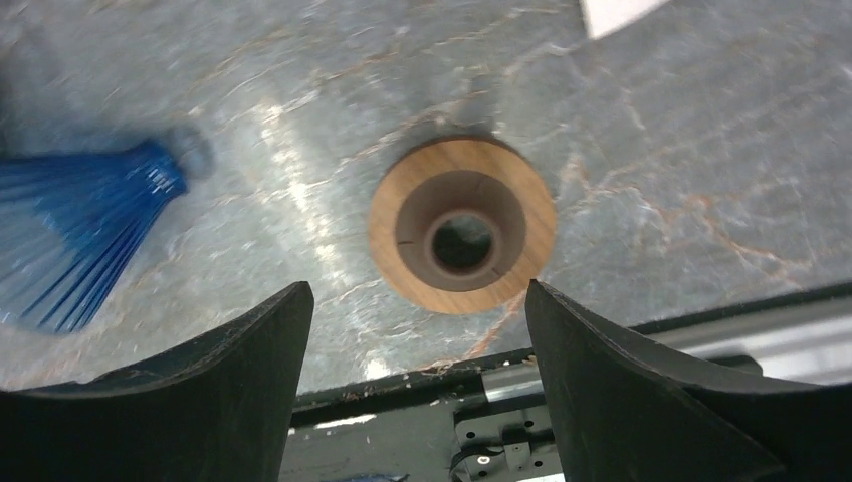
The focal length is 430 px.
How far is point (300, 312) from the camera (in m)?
0.134
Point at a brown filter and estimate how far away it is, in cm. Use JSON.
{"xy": [462, 215], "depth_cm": 21.2}
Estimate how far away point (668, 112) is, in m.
0.216
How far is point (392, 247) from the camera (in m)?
0.233
